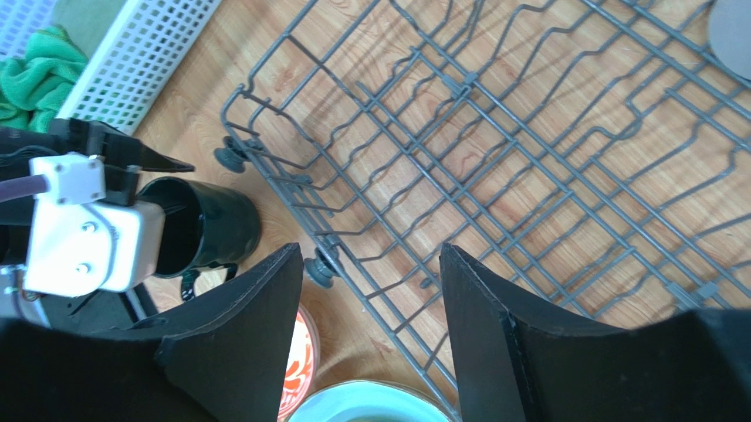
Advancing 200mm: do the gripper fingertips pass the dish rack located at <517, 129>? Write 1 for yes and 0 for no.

1

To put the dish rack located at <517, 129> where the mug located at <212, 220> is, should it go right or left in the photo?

Left

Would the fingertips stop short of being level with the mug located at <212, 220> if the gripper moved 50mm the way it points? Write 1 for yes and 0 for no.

1

